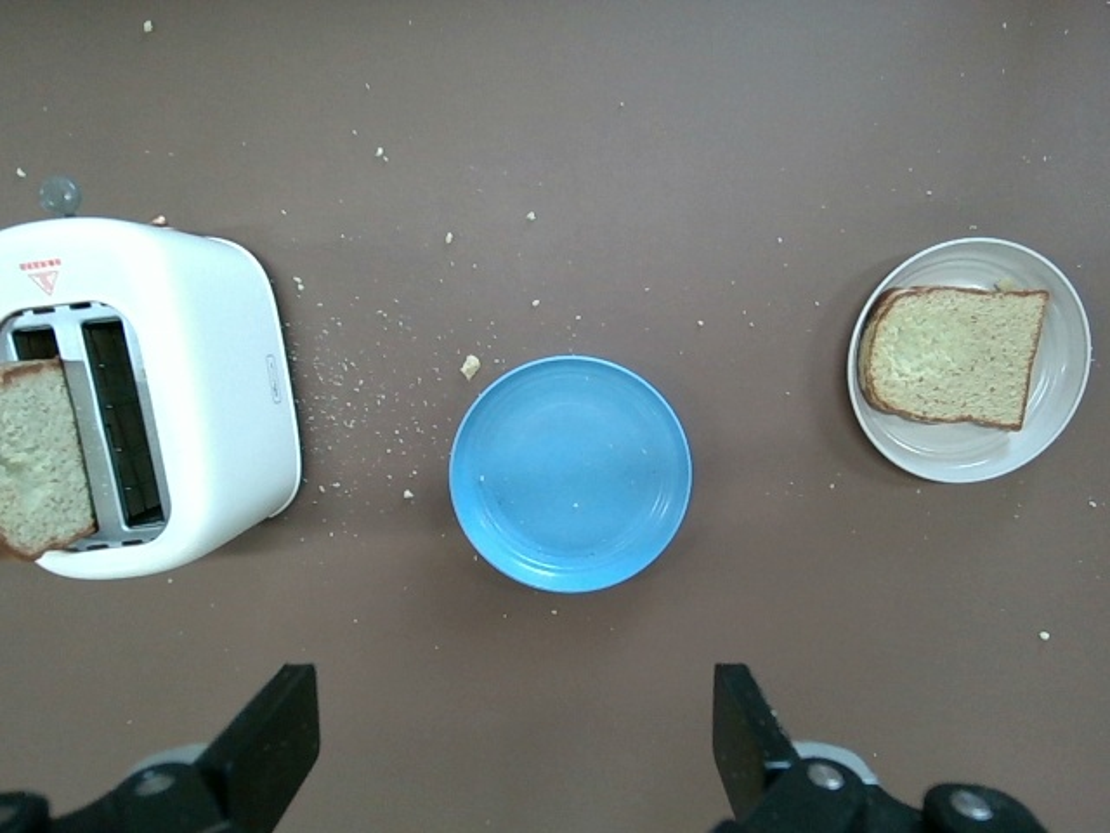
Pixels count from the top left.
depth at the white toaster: 39.7cm
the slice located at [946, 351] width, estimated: 14.2cm
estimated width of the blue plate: 19.8cm
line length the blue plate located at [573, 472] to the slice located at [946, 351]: 31.9cm
